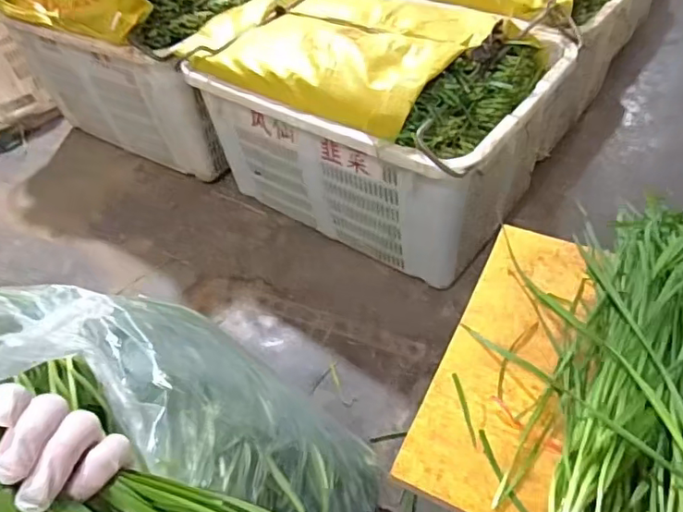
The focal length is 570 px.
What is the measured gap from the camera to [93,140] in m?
1.710

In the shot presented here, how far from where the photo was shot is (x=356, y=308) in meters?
1.158

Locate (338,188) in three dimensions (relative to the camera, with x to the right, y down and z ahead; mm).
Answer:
(-4, -131, 1122)

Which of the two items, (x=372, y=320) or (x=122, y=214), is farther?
(x=122, y=214)

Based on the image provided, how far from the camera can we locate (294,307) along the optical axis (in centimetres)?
117.6

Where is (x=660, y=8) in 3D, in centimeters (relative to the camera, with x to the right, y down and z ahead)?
(108.7, -83.9, 191.3)

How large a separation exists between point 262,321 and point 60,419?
87.8 cm

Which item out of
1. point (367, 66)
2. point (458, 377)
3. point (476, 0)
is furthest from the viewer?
point (476, 0)

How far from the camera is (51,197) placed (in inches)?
60.83

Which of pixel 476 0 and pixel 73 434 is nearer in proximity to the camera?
pixel 73 434

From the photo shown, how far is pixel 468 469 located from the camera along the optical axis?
512mm

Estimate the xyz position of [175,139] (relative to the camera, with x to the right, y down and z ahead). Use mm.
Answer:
(-403, -283, 1392)

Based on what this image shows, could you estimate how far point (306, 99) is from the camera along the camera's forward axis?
0.998 meters

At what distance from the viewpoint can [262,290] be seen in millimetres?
1219

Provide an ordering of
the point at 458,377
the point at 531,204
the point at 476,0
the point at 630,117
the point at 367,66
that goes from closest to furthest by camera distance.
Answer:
the point at 458,377 → the point at 367,66 → the point at 476,0 → the point at 531,204 → the point at 630,117

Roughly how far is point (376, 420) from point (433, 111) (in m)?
0.538

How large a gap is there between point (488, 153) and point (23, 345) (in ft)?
2.248

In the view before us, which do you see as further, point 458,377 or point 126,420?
point 458,377

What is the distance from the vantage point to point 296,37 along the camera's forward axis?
1.081 m

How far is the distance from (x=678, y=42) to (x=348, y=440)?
1845 mm

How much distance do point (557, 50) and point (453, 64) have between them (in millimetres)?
313

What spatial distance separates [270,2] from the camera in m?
1.215

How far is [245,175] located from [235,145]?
0.090m
